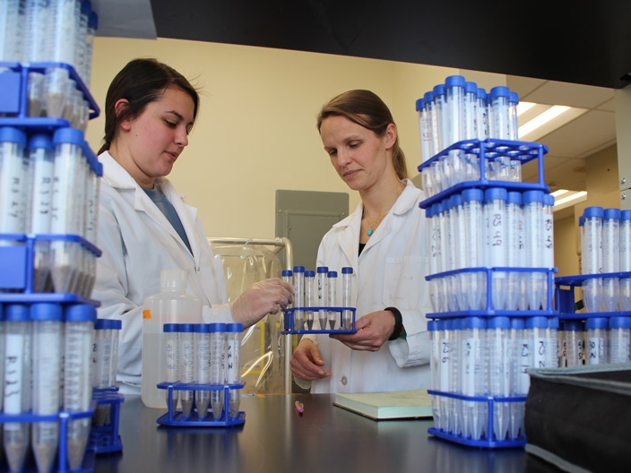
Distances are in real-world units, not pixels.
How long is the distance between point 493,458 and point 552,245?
0.92 feet

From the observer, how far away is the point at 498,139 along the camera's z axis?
0.81 m

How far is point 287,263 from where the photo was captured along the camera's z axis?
317 cm

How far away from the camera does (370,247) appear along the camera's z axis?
6.94 ft

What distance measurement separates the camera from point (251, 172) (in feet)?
15.2

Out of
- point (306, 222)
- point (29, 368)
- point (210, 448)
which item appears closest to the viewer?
point (29, 368)

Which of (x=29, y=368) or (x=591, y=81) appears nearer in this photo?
(x=29, y=368)

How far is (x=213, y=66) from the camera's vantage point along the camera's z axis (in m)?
4.75

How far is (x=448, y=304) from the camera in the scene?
2.70ft

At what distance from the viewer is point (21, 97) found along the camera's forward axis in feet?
1.91

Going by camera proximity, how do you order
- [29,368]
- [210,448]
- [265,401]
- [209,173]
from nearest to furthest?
[29,368], [210,448], [265,401], [209,173]

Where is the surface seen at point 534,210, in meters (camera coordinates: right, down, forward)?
(0.29, -0.03, 0.79)

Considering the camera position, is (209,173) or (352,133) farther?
(209,173)

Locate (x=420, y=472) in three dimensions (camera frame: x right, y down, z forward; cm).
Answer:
(11, 25, 65)

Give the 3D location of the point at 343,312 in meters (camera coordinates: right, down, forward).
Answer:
(0.07, 0.19, 1.58)

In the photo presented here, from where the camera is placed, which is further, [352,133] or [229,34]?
[352,133]

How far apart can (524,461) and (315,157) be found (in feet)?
13.5

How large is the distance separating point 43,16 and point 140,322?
2.94ft

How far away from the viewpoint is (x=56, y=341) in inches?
22.5

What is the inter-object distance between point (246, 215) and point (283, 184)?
0.37m

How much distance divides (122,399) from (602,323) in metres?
0.70

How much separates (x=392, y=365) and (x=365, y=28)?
115 centimetres

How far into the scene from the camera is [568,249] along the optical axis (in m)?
8.23
